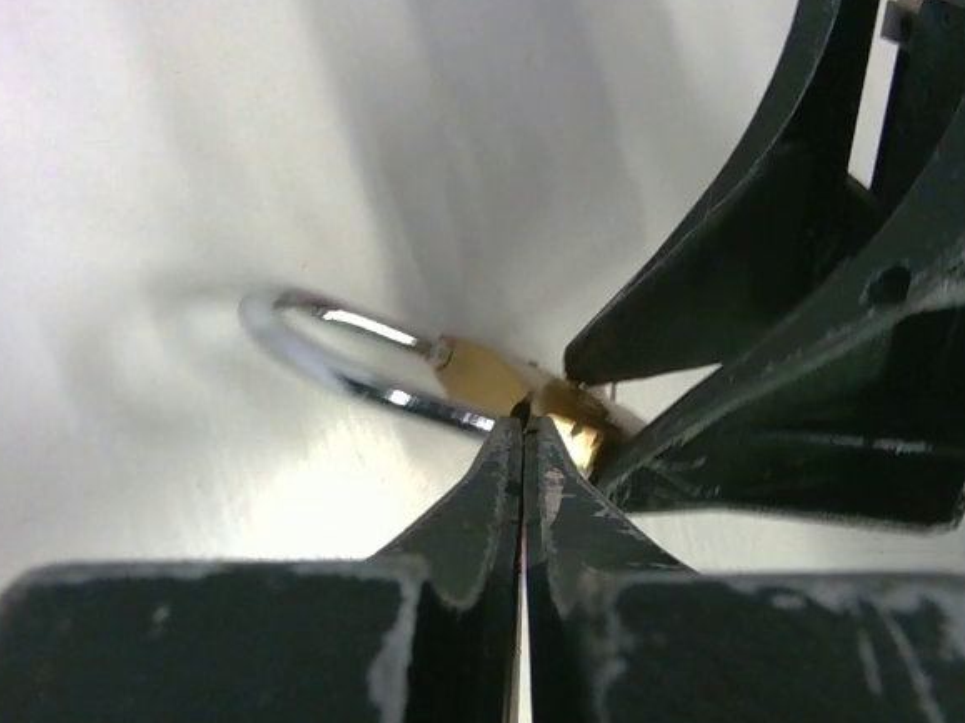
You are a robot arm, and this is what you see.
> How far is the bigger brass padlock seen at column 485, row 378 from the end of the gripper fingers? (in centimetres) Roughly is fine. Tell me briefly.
5 centimeters, roughly.
